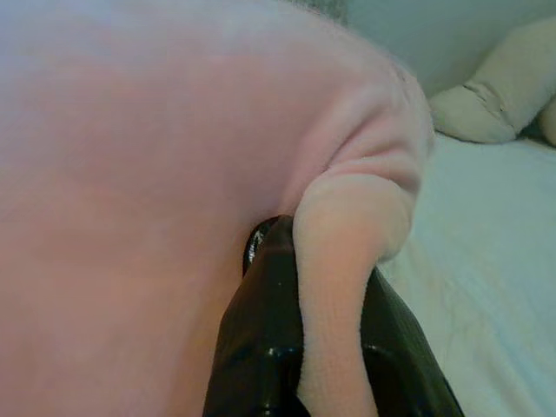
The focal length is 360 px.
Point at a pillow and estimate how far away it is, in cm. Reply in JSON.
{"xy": [489, 109], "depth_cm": 86.4}
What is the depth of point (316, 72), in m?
0.106
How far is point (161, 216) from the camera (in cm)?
9.5
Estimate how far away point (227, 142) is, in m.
0.099
